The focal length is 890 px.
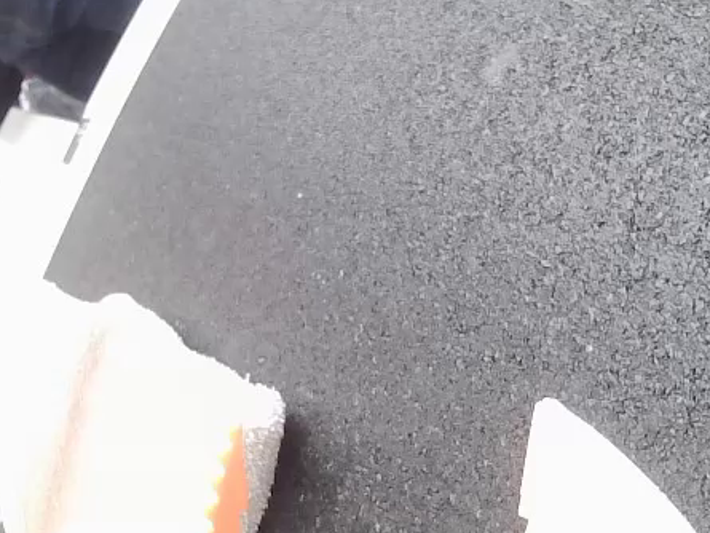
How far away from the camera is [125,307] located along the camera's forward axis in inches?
14.93

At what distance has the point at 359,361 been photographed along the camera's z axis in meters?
0.261

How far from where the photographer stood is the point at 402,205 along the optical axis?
27.5cm

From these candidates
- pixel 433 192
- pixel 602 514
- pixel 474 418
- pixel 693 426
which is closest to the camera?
pixel 602 514

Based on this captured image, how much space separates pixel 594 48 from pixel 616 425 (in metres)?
0.108

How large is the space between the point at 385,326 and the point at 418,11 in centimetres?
12.8

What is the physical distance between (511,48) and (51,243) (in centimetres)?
50.3

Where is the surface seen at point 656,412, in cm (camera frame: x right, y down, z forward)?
(6.2, 3.0, 17.2)

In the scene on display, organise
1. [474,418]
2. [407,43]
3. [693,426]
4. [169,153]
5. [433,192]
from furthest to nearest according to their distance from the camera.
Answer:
[169,153]
[407,43]
[433,192]
[474,418]
[693,426]

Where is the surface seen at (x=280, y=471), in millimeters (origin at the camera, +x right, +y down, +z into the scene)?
(-24, 65, 272)

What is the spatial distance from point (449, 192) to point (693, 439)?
0.119 meters

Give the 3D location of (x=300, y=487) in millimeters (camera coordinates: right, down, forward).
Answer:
(-16, 66, 259)

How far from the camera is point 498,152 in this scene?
0.248m

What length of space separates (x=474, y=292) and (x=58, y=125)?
762 mm

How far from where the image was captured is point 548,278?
0.699 ft

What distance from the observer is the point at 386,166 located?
29.2 cm

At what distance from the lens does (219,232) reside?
0.379m

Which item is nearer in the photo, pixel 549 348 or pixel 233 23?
pixel 549 348

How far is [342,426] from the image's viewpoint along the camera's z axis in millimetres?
255

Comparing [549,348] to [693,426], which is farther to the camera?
[549,348]

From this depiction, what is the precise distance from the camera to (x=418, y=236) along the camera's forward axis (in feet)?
0.861

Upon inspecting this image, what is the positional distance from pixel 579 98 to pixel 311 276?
0.116 m

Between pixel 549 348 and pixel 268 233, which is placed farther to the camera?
pixel 268 233
